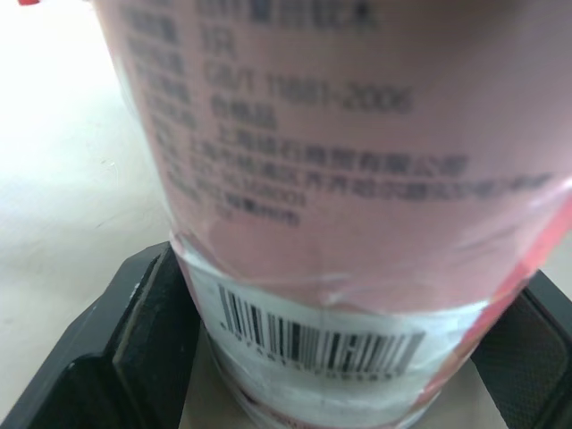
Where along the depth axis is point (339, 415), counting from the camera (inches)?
Estimated at 2.4 inches.
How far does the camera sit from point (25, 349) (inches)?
Maybe 3.5 inches.
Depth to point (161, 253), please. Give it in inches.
About 2.8 inches.
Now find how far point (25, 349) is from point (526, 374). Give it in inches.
Looks like 4.5 inches.
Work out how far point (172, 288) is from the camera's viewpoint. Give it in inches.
Roughly 2.6 inches.
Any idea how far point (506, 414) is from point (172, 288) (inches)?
Close to 2.7 inches.
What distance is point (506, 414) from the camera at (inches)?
2.7 inches from the camera.
